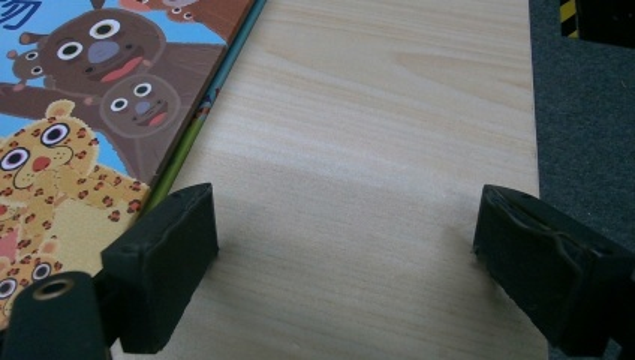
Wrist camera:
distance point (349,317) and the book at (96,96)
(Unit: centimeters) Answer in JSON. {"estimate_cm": 12.1}
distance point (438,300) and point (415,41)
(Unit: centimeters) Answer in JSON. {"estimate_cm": 11.4}
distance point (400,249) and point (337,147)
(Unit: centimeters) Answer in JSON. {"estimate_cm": 4.4}
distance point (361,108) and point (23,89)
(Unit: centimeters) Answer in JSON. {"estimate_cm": 13.1}
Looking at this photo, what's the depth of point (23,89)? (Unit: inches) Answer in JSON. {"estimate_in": 4.9}
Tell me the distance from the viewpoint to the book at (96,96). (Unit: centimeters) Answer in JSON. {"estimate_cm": 12.2}
